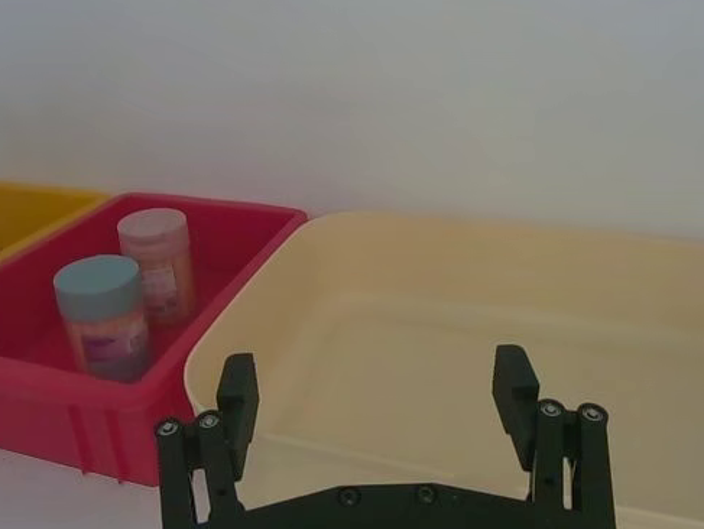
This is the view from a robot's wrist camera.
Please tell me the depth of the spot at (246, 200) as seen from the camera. 49.8 centimeters.
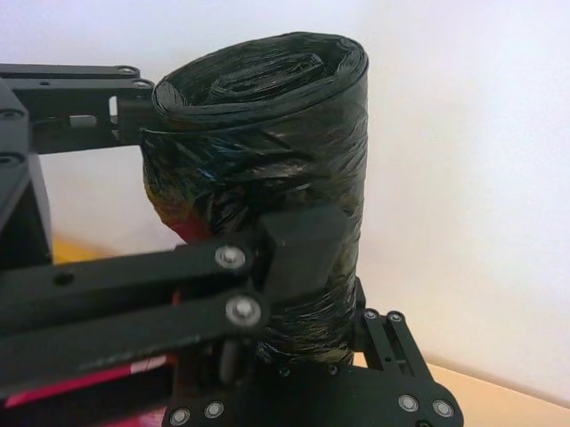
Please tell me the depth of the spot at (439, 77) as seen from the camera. 19.0 centimeters.
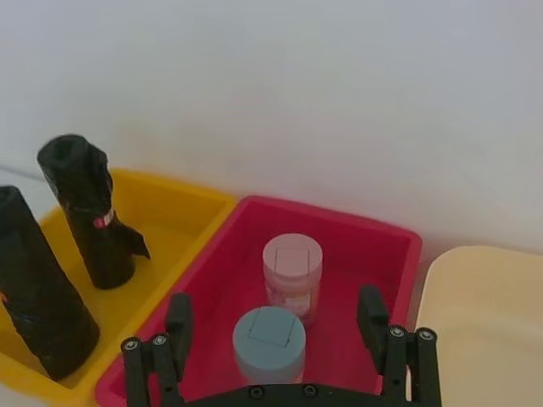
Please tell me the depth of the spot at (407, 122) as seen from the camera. 32.3 centimeters.
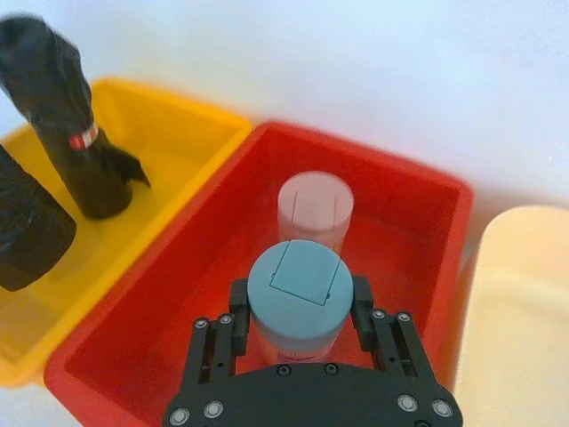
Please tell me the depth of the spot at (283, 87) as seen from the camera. 29.1 centimeters.
